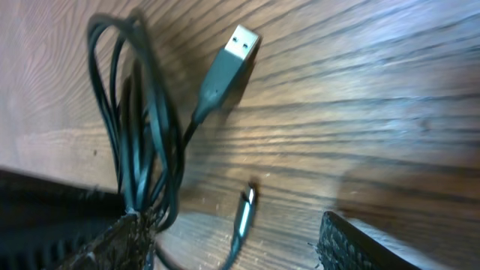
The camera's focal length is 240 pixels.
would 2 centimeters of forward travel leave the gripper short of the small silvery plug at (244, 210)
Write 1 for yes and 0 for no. 1
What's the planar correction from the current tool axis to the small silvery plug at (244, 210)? right 0.3 centimeters, down 2.6 centimeters
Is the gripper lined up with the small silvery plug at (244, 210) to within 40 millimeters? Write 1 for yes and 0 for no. 1
